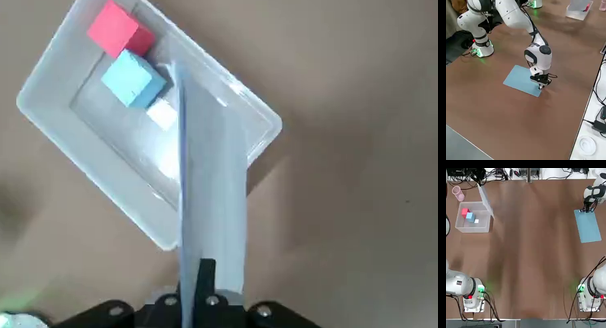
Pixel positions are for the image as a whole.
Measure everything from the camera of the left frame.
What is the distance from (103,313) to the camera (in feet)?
0.323

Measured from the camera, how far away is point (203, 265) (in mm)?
140

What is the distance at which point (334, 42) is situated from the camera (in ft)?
1.491

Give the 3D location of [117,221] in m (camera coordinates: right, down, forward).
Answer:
(-0.183, 0.103, 0.566)

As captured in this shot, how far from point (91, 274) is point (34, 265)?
0.435 feet

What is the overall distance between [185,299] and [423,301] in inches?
19.58

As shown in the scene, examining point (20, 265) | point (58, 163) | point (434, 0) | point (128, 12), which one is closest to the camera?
point (434, 0)

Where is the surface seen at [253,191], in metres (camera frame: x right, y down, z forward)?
(0.055, 0.043, 0.504)

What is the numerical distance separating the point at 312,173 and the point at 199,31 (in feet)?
0.924

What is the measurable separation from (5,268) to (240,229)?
0.653m

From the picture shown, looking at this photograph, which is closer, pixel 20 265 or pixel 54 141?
pixel 54 141

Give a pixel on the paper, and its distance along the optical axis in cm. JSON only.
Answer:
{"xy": [210, 194], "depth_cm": 14.9}

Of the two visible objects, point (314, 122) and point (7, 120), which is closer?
point (314, 122)

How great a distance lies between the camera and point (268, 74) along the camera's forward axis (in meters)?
0.480

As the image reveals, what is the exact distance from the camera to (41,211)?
602 mm

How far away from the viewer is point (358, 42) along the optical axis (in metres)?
0.447

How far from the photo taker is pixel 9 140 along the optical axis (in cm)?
60.1

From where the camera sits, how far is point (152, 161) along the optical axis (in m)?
0.537
